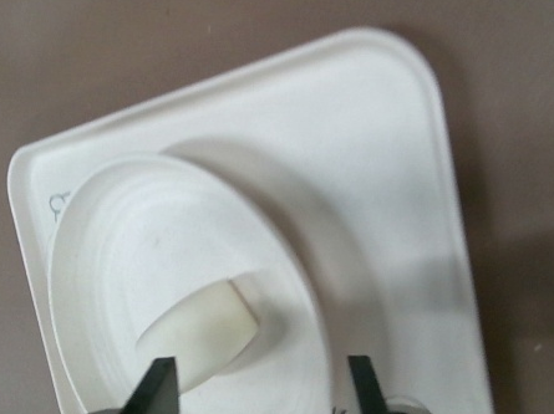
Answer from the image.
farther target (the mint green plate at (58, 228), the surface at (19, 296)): not in view
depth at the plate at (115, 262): 12.2 inches
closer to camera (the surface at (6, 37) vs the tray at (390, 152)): the tray at (390, 152)
